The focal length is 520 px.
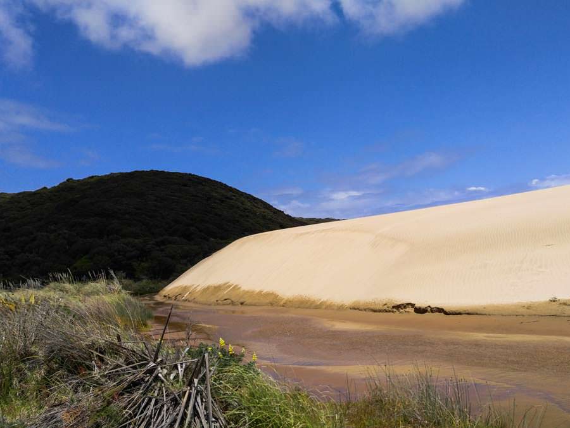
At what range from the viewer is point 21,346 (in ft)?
22.3

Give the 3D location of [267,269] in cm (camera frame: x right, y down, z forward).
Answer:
(-85, 277, 2583)

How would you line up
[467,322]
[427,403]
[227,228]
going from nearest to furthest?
[427,403], [467,322], [227,228]

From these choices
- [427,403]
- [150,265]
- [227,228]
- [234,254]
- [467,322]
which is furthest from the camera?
[227,228]

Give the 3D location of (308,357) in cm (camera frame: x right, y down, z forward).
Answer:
(49, 299, 1080)

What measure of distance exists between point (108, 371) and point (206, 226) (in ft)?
144

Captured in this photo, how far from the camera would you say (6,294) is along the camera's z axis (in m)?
10.7

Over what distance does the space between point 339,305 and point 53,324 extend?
41.6 ft

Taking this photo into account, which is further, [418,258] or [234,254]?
[234,254]

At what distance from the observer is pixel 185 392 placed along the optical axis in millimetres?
4906

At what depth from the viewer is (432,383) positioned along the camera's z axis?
5985 millimetres

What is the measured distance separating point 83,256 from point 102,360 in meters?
35.0

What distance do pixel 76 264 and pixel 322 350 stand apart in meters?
30.1

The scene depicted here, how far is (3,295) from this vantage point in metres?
10.6

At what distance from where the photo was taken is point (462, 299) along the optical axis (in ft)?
49.8

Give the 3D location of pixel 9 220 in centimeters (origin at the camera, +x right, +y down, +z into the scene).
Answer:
(-2388, 61, 4663)

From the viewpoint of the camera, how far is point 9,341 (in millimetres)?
6809

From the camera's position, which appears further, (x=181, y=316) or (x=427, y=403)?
(x=181, y=316)

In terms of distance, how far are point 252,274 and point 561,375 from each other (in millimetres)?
19749

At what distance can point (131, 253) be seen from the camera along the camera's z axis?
1541 inches

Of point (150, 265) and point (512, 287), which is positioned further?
point (150, 265)

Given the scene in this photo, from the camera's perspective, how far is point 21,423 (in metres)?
4.99

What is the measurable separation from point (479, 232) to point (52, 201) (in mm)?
45194
